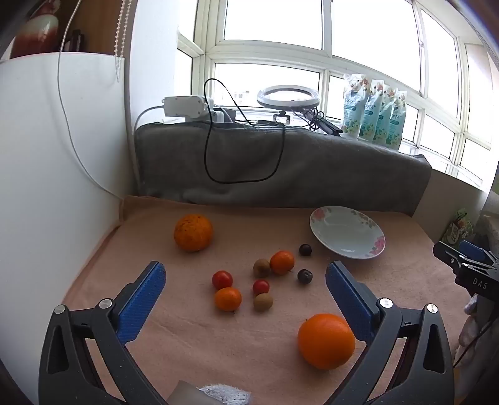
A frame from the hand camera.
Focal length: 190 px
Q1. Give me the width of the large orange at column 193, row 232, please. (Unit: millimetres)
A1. 72 mm

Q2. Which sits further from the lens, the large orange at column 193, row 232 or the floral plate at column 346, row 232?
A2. the floral plate

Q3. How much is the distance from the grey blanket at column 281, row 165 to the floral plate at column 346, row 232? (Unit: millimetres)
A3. 211 mm

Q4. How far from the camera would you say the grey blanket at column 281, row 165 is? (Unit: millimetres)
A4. 395 mm

